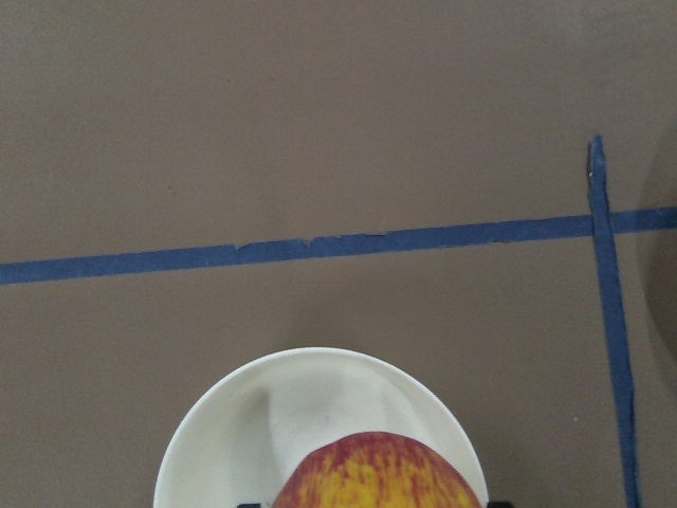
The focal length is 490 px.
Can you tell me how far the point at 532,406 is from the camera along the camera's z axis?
0.218 meters

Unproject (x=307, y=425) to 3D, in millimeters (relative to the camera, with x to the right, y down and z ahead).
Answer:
(-14, 74, 214)

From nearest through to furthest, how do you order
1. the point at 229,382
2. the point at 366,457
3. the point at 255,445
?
1. the point at 366,457
2. the point at 229,382
3. the point at 255,445

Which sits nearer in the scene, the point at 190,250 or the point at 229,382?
the point at 229,382

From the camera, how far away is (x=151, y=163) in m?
0.230

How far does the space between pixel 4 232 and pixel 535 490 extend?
27.1cm

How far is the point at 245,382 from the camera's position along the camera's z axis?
0.199 metres

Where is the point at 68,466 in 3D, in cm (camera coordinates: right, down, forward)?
(-12.5, 9.7, 22.6)

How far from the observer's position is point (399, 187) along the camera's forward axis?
0.739 ft

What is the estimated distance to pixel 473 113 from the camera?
225mm

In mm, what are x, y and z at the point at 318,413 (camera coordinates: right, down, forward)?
(-9, 68, 214)

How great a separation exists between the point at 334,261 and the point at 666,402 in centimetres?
15.9

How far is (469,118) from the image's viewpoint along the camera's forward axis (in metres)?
0.225

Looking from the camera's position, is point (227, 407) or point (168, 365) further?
point (168, 365)

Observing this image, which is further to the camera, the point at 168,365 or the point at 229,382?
the point at 168,365

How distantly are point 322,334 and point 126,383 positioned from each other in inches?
3.67

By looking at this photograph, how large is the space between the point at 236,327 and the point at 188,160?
3.19 inches

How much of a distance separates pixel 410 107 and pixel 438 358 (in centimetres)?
11.5

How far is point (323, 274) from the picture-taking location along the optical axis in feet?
0.737

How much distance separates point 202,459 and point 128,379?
56 mm

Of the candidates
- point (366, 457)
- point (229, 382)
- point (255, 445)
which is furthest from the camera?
point (255, 445)

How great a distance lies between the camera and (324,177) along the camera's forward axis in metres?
0.227

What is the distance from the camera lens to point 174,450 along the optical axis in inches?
7.27
